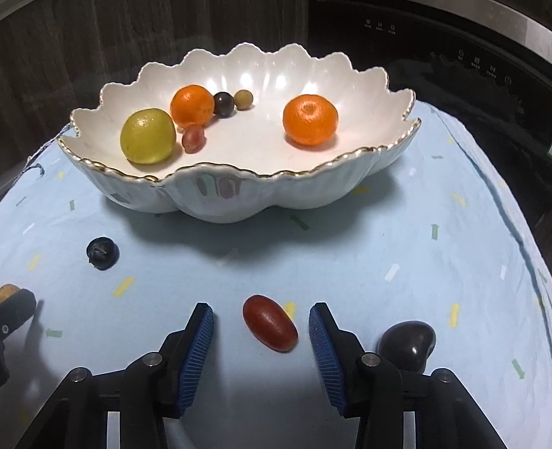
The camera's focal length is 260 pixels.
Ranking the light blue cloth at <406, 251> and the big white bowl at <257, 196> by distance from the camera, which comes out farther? I think the light blue cloth.
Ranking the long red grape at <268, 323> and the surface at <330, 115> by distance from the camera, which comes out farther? I think the surface at <330, 115>.
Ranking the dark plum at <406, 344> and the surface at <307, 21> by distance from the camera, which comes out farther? I think the surface at <307, 21>.
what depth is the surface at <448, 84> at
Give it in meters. Somewhere near 0.313m.
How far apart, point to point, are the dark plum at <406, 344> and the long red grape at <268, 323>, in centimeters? 6.3cm or so.
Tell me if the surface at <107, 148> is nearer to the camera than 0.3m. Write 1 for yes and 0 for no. 1
